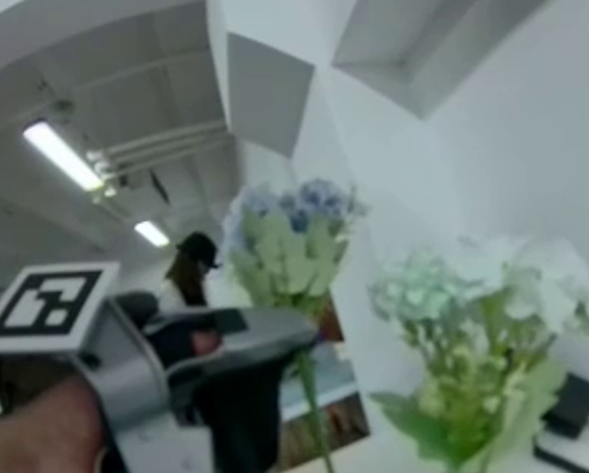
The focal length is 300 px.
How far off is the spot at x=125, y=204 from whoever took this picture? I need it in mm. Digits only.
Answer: 4161
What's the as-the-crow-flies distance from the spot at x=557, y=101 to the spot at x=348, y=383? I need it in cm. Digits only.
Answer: 93.6
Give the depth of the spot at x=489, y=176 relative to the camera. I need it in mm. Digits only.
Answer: 475
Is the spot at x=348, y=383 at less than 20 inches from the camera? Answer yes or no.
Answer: no
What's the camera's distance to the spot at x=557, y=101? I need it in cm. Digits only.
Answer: 32.6
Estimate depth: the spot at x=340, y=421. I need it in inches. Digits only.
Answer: 75.2
